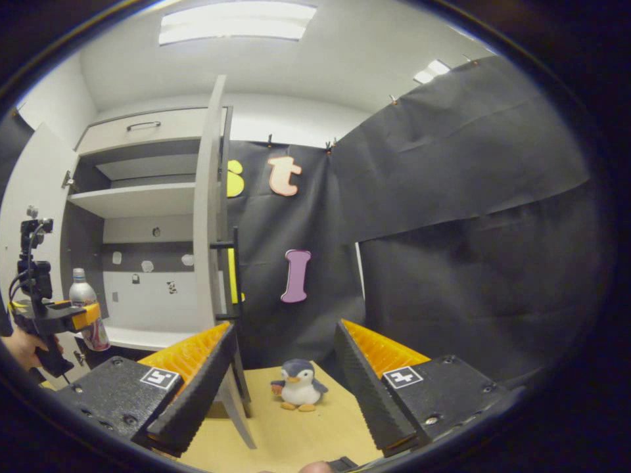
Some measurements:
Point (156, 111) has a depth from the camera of 423 mm.
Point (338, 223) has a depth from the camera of 1254 mm.
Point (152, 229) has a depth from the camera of 609 mm.
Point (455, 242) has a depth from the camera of 700 mm.
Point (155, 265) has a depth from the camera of 596 mm.
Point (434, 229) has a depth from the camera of 774 mm.
